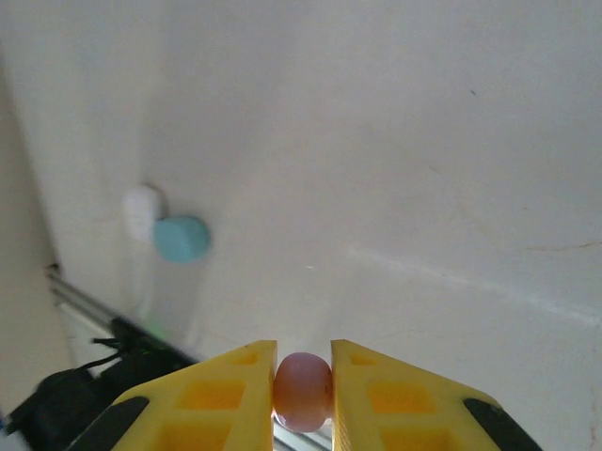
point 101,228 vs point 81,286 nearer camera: Point 101,228.
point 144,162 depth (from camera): 14.3in.
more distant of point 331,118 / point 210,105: Point 210,105.
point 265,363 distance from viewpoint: 3.0in.
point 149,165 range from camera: 14.2in.
